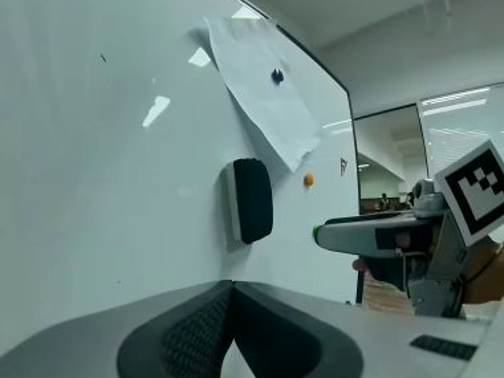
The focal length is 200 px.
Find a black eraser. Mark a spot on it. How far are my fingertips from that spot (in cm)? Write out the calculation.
Where the fingertips would meet: at (246, 276), depth ≈ 11.0 cm
Black eraser: at (250, 187), depth ≈ 26.6 cm
Forward = object depth − fingertip depth = 26.6 − 11.0 = 15.6 cm
Right of the fingertips ≈ 1.5 cm
Down from the fingertips ≈ -4.9 cm
Distance = √(forward² + right² + down²) = √(15.6² + 1.5² + (-4.9)²) = 16.4 cm
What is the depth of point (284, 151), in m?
0.347
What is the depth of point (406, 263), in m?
0.151
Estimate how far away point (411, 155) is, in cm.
260.4
